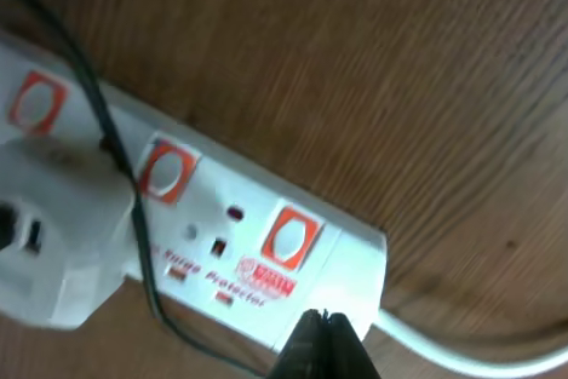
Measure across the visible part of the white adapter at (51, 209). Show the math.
Real span ≈ 6.6 cm
Endpoints: (31, 324), (63, 142)
Apparent span = √((63 - 31)² + (324 - 142)²) = 185 px
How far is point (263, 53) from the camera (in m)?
0.154
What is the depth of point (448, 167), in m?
0.160
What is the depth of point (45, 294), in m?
0.133
